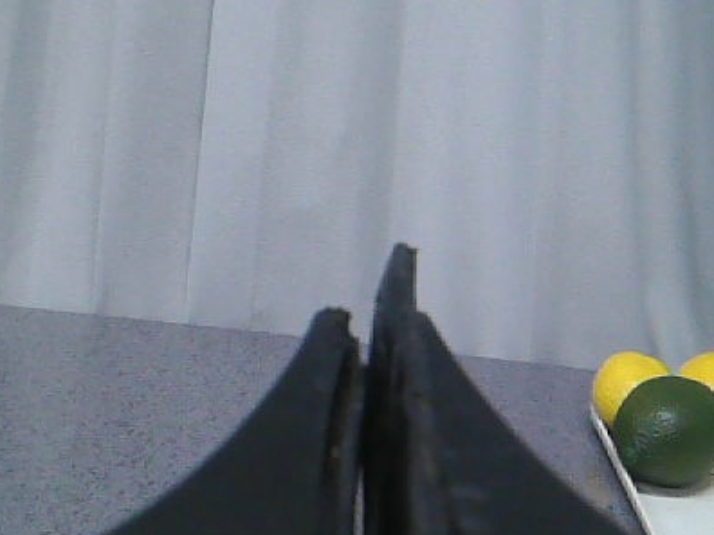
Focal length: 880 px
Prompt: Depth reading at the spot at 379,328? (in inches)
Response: Looks like 5.1 in.

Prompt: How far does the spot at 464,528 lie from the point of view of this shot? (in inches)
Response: Roughly 2.8 in from the viewpoint.

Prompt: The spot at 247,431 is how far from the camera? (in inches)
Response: Depth: 3.5 in.

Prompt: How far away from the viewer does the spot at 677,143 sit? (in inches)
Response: 30.6 in from the camera.

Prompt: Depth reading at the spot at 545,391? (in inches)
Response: Estimated at 29.9 in.

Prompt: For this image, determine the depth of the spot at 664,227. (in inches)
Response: Looks like 31.4 in.

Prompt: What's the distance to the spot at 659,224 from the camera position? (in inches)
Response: Approximately 31.4 in.

